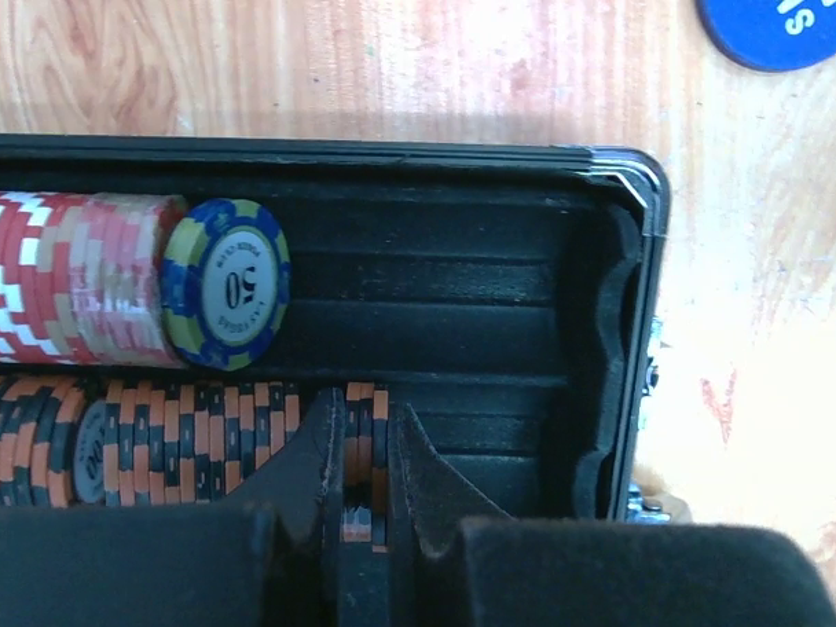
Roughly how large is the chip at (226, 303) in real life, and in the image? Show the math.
Physical size ≈ 3.9 cm
Opposite edges: (226, 200), (226, 370)
Apparent size = 370 - 200 = 170 px
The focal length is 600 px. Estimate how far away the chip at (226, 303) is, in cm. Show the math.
Depth = focal length × physical size / apparent size = 600 × 3.9 / 170 = 13.8 cm
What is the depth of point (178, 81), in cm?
15.5
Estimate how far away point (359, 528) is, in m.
0.123
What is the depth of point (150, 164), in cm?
12.9
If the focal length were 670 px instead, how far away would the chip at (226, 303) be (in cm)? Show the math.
Depth = focal length × physical size / apparent size = 670 × 3.9 / 170 = 15.4 cm
